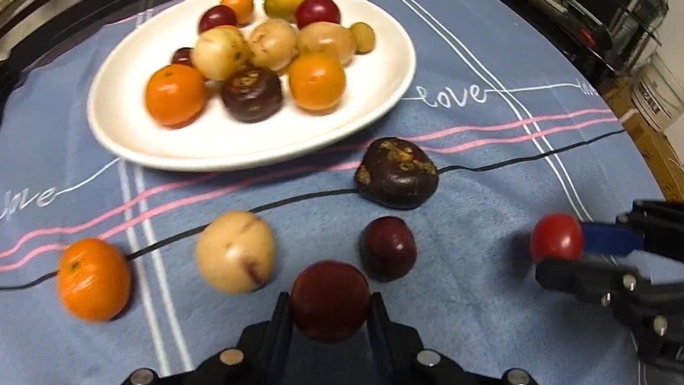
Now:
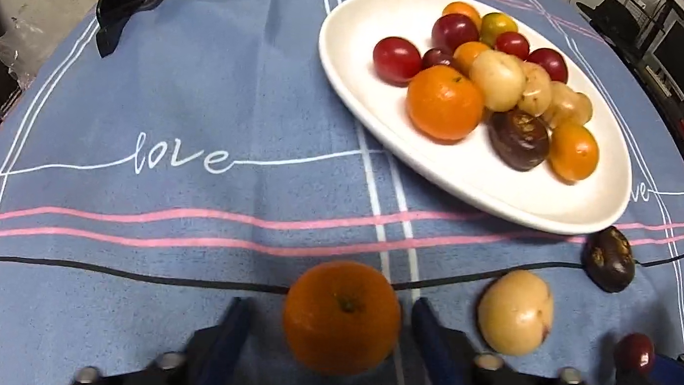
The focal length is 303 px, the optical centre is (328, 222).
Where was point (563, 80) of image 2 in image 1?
[334, 20]
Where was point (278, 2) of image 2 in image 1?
[97, 52]
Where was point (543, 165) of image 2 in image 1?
[290, 107]
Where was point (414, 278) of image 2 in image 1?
[150, 242]
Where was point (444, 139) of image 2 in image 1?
[177, 124]
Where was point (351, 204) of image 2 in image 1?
[112, 200]
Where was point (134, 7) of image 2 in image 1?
[10, 87]
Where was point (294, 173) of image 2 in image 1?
[83, 189]
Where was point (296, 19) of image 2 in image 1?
hidden
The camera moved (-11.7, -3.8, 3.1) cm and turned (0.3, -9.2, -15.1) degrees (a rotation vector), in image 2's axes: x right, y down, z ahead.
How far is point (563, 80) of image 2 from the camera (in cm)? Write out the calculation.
In image 1: (334, 20)
Lens distortion: too large to triangulate
Depth by eye ≈ 17.3 cm
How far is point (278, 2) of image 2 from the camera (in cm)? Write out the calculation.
In image 1: (97, 52)
Lens distortion: too large to triangulate
Depth by eye ≈ 23.5 cm
